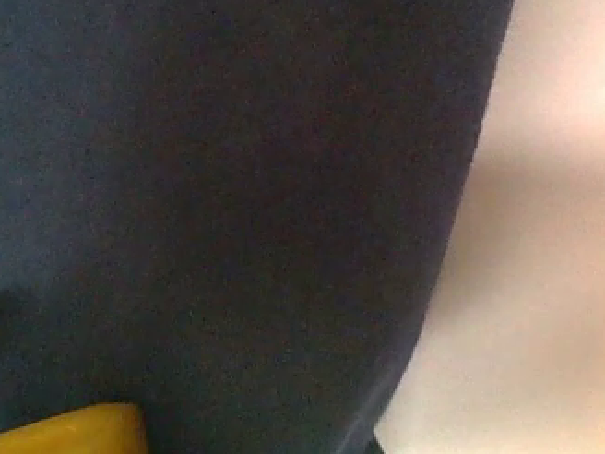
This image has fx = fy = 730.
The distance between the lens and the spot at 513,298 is 4 inches.
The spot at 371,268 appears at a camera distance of 4 inches.
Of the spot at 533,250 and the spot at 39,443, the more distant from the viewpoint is the spot at 533,250.
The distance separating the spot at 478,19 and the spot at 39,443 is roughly 3 inches.
